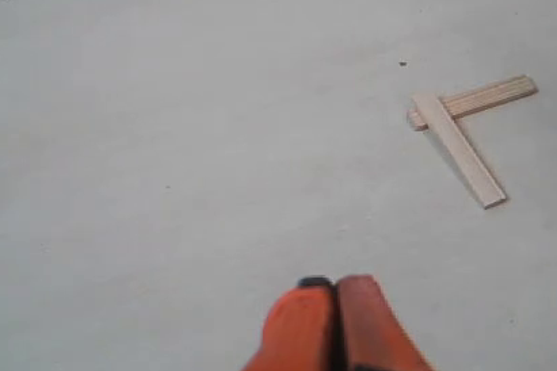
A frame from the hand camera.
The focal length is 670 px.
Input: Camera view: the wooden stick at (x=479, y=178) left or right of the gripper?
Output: Right.
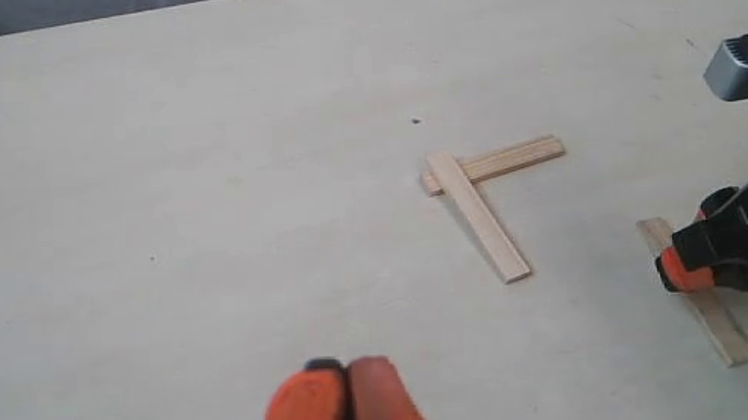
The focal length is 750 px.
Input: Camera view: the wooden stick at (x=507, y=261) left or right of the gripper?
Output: Right.
